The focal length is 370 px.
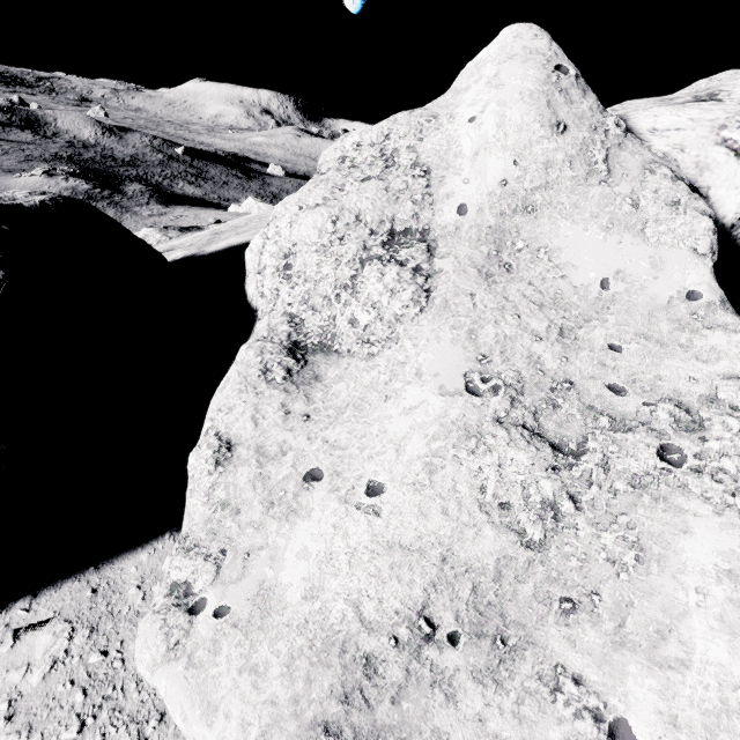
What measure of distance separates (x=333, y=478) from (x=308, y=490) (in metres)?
0.13

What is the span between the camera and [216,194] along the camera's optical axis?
71.9 meters

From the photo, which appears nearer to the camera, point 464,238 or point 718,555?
point 718,555

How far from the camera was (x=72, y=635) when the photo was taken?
189 cm

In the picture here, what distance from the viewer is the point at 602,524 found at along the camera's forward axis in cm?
142

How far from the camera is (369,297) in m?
2.23

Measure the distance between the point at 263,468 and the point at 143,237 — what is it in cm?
916

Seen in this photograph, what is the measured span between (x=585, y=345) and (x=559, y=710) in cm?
156

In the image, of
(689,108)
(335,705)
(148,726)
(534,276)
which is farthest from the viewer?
(689,108)

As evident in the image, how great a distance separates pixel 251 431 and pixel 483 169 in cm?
202

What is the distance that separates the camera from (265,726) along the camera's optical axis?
1.15 metres

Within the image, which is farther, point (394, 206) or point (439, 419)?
point (394, 206)

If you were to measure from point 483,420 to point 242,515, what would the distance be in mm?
1198

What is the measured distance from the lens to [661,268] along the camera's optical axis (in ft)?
6.66

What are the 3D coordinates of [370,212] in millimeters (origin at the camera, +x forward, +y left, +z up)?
(2332, -4, 995)

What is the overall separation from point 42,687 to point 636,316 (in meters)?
3.45

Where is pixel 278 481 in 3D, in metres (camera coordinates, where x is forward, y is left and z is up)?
(1.76, 0.44, -0.53)

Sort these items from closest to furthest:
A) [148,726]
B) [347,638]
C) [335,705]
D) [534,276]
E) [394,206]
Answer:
[335,705], [347,638], [148,726], [534,276], [394,206]

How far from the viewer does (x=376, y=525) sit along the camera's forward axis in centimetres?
152

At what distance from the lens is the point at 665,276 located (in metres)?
2.02

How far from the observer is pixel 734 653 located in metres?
1.09

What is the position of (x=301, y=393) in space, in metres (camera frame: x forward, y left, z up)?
(2.09, 0.39, -0.13)

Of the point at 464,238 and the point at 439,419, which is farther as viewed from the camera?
the point at 464,238
